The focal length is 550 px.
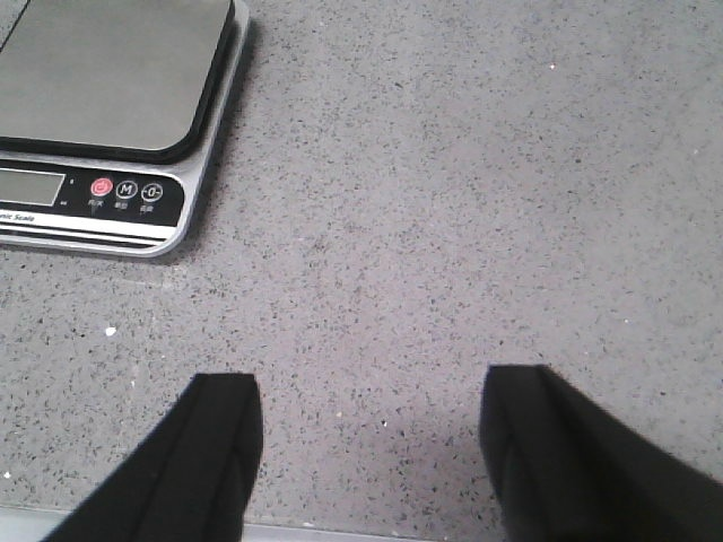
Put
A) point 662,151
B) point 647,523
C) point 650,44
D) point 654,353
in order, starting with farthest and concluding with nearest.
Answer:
1. point 650,44
2. point 662,151
3. point 654,353
4. point 647,523

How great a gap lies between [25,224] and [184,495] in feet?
0.94

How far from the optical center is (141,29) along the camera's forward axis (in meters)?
0.35

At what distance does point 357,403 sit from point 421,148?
16.6cm

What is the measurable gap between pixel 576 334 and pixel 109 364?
24.4cm

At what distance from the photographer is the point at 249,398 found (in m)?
0.10

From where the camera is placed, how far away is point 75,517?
0.227 feet

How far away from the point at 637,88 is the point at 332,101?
0.20 metres

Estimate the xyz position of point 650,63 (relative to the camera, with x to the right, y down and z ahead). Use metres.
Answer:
(0.201, -0.134, 0.387)

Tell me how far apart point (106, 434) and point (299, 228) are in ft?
0.48

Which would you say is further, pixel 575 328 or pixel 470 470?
pixel 575 328

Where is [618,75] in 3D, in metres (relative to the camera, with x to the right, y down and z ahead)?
(0.177, -0.124, 0.382)

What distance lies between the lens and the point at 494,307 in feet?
0.99

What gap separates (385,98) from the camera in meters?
0.37

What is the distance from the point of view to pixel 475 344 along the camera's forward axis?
0.29m

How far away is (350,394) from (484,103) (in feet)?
0.70

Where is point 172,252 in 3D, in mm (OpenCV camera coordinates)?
(-106, -3, 319)

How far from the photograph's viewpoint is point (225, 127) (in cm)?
36.2

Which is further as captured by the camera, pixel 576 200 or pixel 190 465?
pixel 576 200

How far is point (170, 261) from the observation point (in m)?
0.32

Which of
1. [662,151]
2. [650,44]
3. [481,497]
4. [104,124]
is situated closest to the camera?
[481,497]

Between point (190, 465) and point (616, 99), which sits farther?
point (616, 99)

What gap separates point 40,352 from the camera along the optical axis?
0.29 metres
